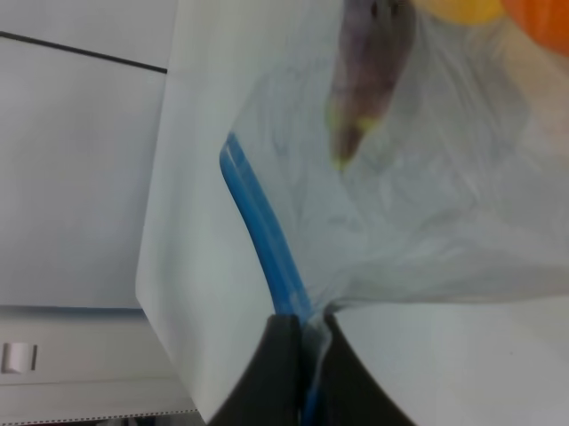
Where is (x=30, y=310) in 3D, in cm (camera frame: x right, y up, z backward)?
(-40.4, -15.1, -86.8)

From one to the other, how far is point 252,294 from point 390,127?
208mm

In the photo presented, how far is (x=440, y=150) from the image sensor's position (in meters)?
0.277

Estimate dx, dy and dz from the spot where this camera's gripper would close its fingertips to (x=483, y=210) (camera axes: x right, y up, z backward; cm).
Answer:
(8.7, 3.3, -12.7)

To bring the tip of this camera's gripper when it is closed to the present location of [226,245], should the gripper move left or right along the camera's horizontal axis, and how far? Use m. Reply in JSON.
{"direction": "left", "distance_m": 0.060}

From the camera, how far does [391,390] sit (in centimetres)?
29.4

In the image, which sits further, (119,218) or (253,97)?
(119,218)

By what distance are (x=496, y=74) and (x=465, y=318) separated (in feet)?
0.378

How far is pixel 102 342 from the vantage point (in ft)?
0.359

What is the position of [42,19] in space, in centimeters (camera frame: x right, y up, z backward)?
(-32.4, 26.5, -72.8)

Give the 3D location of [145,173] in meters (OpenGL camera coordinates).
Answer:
(-0.210, 0.066, -0.823)

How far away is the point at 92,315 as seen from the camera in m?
0.902

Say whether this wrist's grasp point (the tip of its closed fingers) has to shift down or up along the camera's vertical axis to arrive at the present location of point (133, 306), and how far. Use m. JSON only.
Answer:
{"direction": "down", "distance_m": 0.113}

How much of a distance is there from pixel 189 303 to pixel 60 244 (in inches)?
11.70

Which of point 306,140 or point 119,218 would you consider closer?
point 306,140

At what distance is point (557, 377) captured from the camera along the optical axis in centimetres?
9.1

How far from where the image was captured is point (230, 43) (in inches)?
22.82

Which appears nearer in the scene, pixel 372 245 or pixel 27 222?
pixel 372 245

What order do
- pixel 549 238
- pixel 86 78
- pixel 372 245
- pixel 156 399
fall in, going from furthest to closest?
pixel 156 399 → pixel 86 78 → pixel 372 245 → pixel 549 238

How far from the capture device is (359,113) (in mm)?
344

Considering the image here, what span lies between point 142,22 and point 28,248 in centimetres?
36.5

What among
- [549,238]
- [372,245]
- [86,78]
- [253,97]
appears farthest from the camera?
[86,78]

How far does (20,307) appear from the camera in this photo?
0.859 metres

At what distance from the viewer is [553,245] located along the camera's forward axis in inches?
8.53

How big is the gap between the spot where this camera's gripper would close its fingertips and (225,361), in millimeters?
399

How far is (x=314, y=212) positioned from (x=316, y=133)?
0.192ft

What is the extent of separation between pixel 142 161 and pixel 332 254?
53.6 cm
